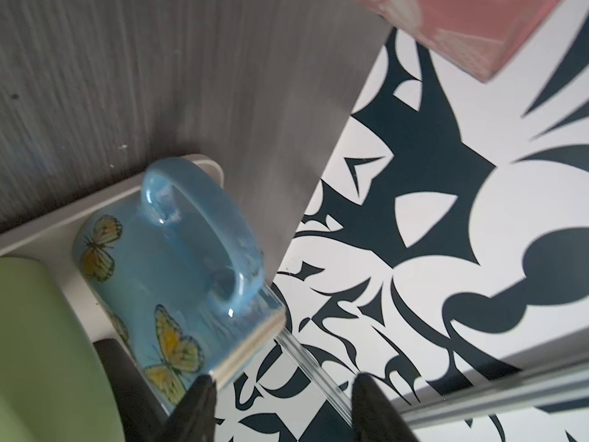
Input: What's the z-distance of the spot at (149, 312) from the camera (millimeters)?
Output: I'd estimate 154 millimeters.
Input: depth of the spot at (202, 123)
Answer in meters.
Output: Looks like 0.197 meters.
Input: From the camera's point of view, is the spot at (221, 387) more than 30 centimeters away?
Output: No.
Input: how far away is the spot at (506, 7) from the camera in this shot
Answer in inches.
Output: Close to 4.6 inches.
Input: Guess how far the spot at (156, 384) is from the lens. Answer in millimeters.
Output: That's 156 millimeters.
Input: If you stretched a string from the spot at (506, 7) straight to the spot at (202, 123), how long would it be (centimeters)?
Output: 16.2 centimeters
